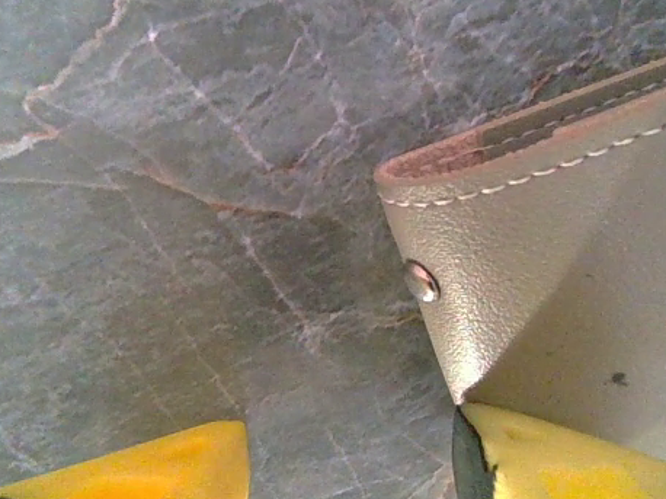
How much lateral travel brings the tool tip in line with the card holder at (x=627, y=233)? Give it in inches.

1.3 in to the right

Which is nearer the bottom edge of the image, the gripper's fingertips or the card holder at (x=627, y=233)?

the gripper's fingertips

